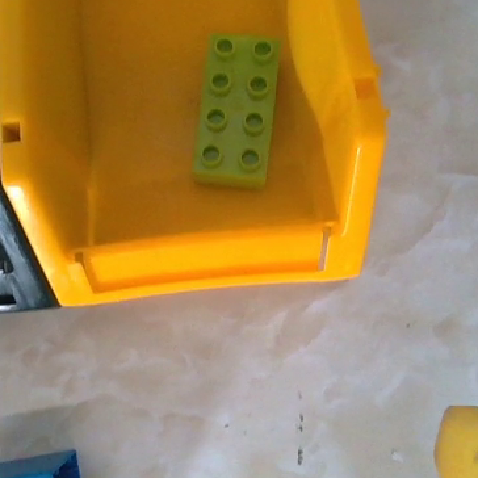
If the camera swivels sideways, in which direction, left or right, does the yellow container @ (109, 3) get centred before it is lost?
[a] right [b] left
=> [b] left
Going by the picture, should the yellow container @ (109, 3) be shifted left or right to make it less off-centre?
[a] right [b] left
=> [a] right
